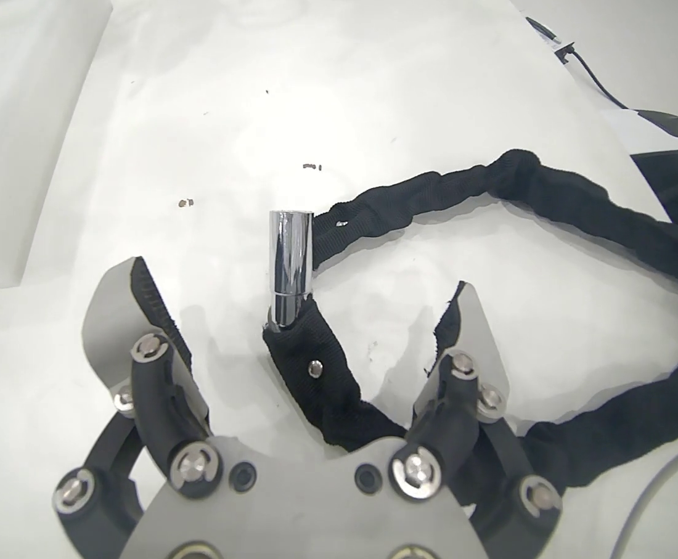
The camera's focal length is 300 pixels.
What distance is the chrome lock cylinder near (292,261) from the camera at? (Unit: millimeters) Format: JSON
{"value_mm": 118}

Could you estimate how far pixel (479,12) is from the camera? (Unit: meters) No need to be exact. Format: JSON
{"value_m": 0.25}

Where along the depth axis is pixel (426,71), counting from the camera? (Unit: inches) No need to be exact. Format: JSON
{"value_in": 9}

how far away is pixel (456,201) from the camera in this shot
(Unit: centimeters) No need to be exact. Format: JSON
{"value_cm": 17}

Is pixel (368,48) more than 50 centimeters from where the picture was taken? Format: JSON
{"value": false}

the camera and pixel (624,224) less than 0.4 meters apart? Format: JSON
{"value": true}

